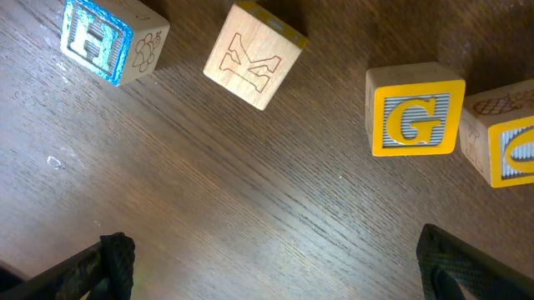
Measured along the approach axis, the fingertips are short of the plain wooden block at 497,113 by 3 centimetres.
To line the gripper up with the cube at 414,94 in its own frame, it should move 6 centimetres right and 5 centimetres up.
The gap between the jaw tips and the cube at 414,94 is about 8 centimetres.
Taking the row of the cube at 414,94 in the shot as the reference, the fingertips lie below it.
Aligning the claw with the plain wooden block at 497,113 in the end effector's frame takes 9 centimetres right and 4 centimetres up.
